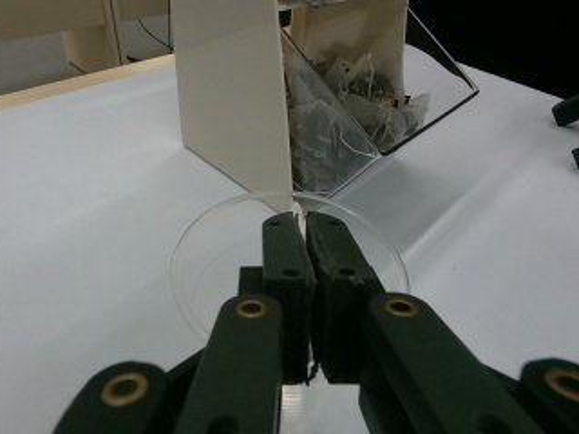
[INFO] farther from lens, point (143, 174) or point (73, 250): Point (143, 174).
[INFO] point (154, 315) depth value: 202 mm.
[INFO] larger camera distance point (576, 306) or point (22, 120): Point (22, 120).
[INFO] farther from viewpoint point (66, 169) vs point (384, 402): Point (66, 169).
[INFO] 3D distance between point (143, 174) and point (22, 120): 138 mm.
